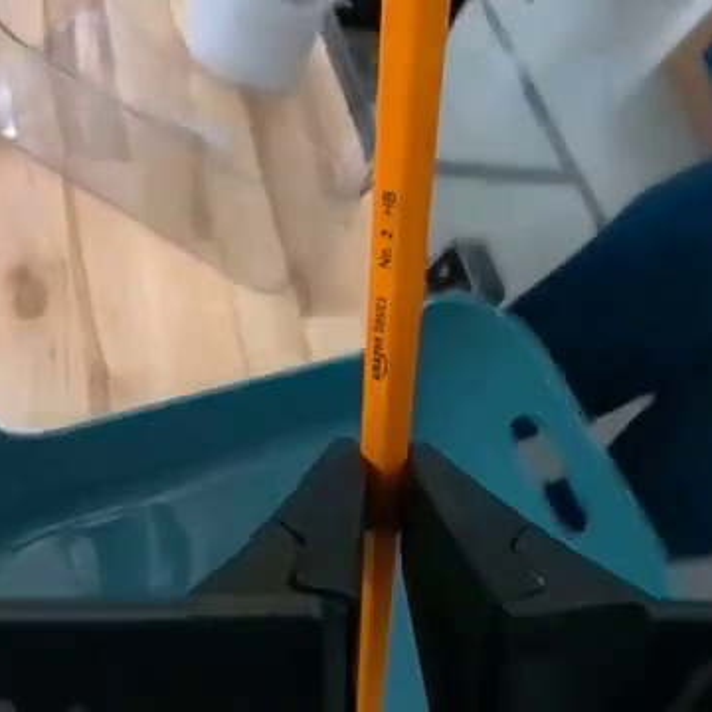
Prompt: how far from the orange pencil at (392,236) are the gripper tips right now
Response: roughly 4.5 centimeters

